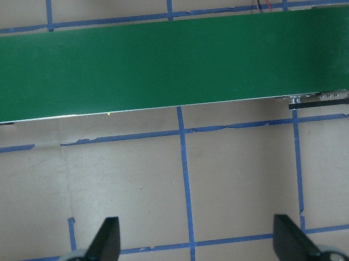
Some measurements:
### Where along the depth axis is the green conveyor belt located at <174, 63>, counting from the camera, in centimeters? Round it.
45 cm.

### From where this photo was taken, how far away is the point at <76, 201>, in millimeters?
It's about 525 mm away.

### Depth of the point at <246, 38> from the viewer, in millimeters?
Estimated at 449 mm.

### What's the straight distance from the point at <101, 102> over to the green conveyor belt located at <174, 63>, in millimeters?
About 145 mm.

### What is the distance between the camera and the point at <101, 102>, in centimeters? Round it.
44 cm.

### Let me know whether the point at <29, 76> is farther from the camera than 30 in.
No

